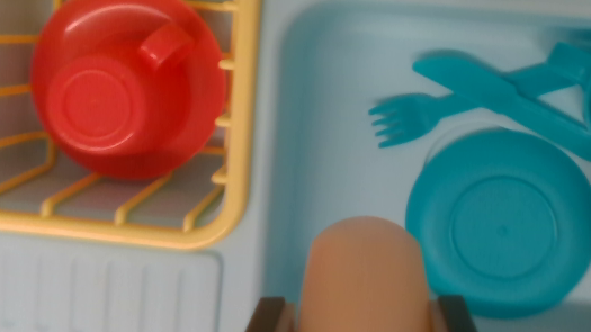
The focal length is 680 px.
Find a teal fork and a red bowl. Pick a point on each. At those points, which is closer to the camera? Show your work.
Teal fork: at (415, 114), depth: about 35.5 cm
Red bowl: at (126, 80), depth: about 31.1 cm
Compare the depths: 31.1 < 35.5
Closer to the camera: red bowl
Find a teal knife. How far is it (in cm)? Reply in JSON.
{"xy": [506, 102], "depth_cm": 35.0}
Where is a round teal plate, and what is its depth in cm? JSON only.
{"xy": [502, 221], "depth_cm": 34.8}
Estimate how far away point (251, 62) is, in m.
0.292
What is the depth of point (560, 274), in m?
0.351
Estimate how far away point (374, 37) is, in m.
0.353
